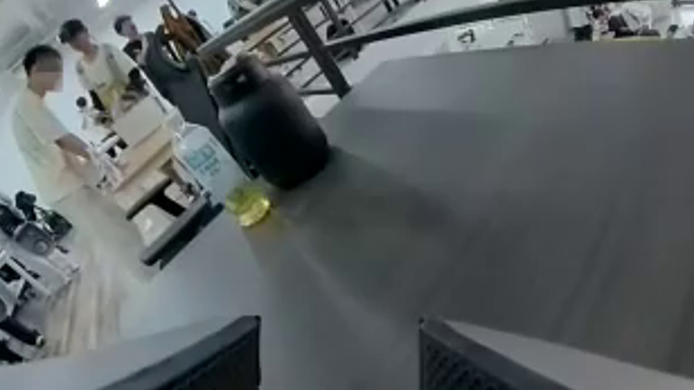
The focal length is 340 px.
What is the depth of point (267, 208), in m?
0.548
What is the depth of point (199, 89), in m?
0.971
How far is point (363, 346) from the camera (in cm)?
28.5
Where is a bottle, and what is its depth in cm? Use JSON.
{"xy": [201, 154], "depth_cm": 46.7}
